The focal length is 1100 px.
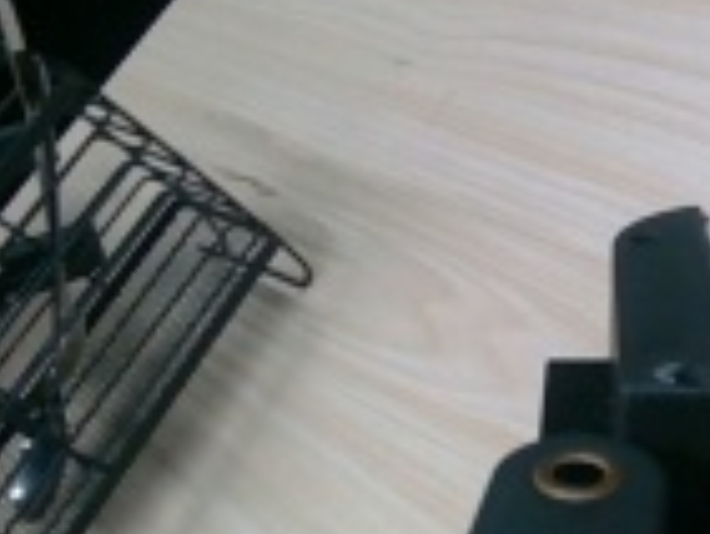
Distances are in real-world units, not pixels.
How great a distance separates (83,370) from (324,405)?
15.1 cm

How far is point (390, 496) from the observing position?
380 mm

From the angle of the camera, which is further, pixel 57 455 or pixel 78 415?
pixel 78 415

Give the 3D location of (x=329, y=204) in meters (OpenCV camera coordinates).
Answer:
(-0.009, -0.027, 0.486)

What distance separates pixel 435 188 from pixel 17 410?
17.6cm

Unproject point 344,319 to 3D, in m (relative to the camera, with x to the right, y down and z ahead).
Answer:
(-0.002, 0.020, 0.439)

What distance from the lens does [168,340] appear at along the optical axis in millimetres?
506

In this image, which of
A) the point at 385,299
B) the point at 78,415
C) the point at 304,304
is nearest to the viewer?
the point at 385,299

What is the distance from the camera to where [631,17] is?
0.427 m

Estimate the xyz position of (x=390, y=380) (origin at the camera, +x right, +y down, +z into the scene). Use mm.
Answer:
(14, 41, 408)

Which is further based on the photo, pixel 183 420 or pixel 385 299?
pixel 183 420

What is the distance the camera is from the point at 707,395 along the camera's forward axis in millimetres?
74

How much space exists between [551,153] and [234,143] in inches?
7.66

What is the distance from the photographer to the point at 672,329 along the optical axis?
83 mm

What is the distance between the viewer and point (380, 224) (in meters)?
0.457

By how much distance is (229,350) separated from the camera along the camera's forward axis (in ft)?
1.560

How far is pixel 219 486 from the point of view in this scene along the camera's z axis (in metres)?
0.437

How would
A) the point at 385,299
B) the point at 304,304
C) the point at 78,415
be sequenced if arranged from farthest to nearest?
the point at 78,415
the point at 304,304
the point at 385,299

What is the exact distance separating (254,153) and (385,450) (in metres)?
0.202

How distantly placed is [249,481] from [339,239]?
0.105 metres

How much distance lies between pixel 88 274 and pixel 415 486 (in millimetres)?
201

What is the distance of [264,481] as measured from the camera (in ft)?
1.385
